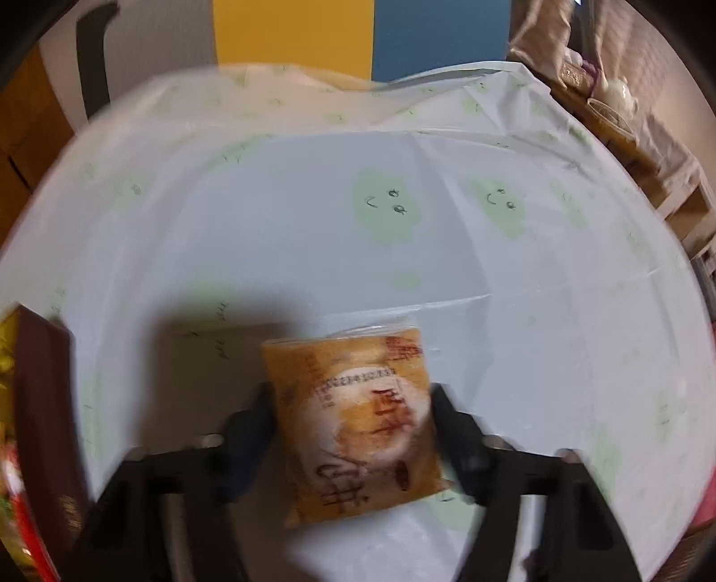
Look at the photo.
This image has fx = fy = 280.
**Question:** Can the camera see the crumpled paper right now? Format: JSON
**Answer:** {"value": false}

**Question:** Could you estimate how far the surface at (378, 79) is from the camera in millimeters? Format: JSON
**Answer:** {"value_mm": 488}

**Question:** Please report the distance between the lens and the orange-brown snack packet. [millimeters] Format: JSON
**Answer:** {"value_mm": 92}

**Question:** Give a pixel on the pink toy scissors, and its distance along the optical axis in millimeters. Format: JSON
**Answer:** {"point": null, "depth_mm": null}

